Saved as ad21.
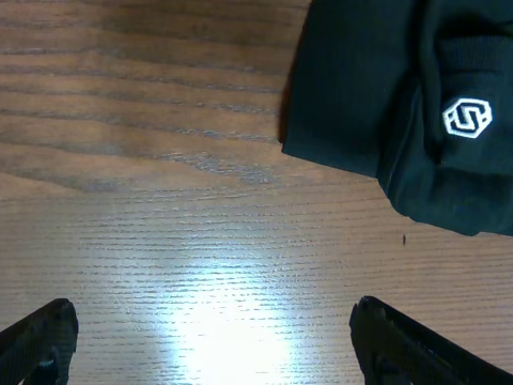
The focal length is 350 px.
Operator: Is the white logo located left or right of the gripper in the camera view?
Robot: right
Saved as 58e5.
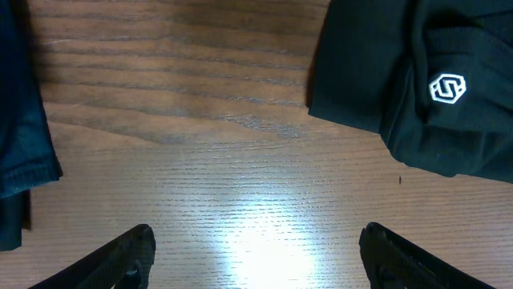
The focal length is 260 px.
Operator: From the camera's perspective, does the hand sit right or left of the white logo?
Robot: left
